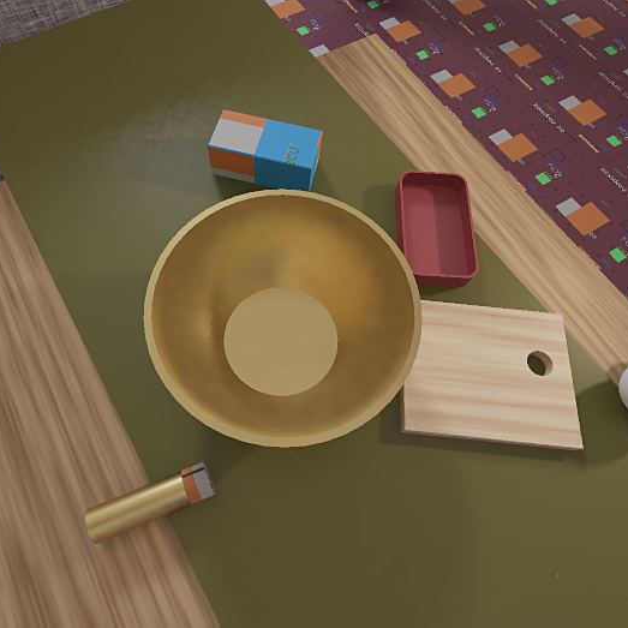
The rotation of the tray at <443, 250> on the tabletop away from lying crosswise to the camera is 89°.
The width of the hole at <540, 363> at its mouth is 0.016 meters.
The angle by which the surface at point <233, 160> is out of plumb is 0°.
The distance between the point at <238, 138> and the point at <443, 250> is 0.164 meters.
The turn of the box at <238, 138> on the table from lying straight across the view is 13°.
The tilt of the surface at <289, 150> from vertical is 90°.
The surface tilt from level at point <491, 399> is 0°.
